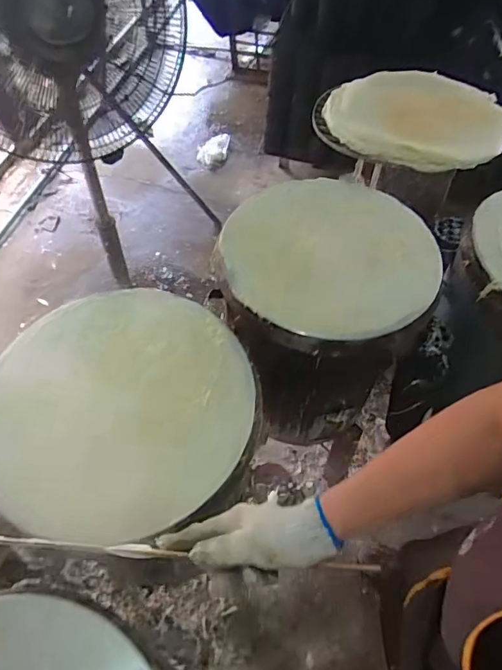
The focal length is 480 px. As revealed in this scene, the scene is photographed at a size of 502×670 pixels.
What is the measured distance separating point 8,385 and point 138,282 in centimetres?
135.1

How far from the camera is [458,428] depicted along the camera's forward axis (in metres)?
0.458

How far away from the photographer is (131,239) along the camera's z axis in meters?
2.075

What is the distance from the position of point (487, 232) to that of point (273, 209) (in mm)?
391

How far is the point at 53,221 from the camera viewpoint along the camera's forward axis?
2187 mm

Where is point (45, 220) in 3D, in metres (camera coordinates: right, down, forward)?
(-0.950, -0.532, 2.178)

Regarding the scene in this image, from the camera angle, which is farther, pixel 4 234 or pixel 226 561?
pixel 4 234

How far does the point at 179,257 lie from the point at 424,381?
4.323ft

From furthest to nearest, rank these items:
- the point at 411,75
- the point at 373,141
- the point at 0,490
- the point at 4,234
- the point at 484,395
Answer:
the point at 4,234
the point at 411,75
the point at 373,141
the point at 0,490
the point at 484,395

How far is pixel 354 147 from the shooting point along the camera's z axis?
3.428ft

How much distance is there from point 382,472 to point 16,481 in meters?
0.463

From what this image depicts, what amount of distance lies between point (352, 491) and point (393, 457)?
0.053 m

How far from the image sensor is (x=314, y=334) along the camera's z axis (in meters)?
0.764

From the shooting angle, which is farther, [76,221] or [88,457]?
[76,221]

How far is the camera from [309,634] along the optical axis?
1231mm

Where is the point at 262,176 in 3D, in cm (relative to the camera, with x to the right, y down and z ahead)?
(5.8, -82.7, 247.4)

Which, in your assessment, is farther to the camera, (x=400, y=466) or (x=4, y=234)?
(x=4, y=234)

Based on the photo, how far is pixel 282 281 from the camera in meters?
0.806

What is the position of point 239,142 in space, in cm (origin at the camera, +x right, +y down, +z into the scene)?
(-6.3, -107.2, 262.1)

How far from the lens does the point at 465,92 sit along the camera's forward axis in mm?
1213

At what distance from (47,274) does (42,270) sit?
29 millimetres

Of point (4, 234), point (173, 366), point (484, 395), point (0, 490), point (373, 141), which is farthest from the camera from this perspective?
point (4, 234)

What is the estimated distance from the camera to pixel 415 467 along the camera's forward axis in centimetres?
46.3
